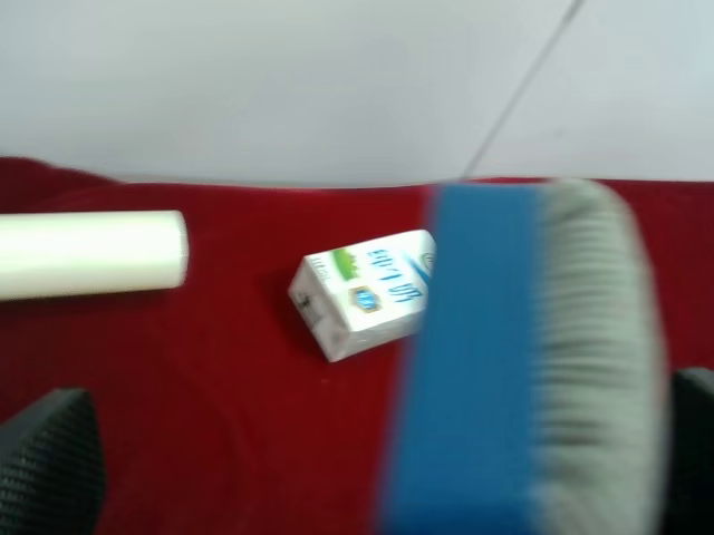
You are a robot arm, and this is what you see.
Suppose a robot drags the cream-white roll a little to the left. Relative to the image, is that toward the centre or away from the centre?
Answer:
Away from the centre
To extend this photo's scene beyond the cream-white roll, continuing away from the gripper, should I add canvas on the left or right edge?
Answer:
Left
